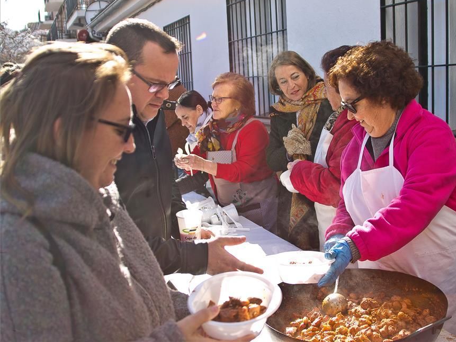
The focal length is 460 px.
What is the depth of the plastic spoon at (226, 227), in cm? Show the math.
Edge pixels: (202, 226), (249, 228)
Real size across the line of sight ≈ 34.4 cm
Apparent size = √((249 - 202)² + (228 - 226)²) = 47 px
Distance from the camera = focal length × real size / apparent size = 460 × 34.4 / 47 = 336.7 cm
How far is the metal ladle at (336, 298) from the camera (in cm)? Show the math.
Edge pixels: (338, 276), (337, 313)
Real size across the line of sight ≈ 15.2 cm
Apparent size = √((338 - 337)² + (313 - 276)²) = 37 px
Distance from the camera = focal length × real size / apparent size = 460 × 15.2 / 37 = 189.0 cm
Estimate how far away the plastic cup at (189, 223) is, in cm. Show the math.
Edge pixels: (188, 208), (188, 241)
Real size across the line of sight ≈ 20.2 cm
Apparent size = 241 - 208 = 33 px
Distance from the camera = focal length × real size / apparent size = 460 × 20.2 / 33 = 281.6 cm
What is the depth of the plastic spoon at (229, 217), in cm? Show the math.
Edge pixels: (217, 206), (242, 227)
Real size across the line of sight ≈ 23.8 cm
Apparent size = √((242 - 217)² + (227 - 206)²) = 33 px
Distance from the camera = focal length × real size / apparent size = 460 × 23.8 / 33 = 331.8 cm
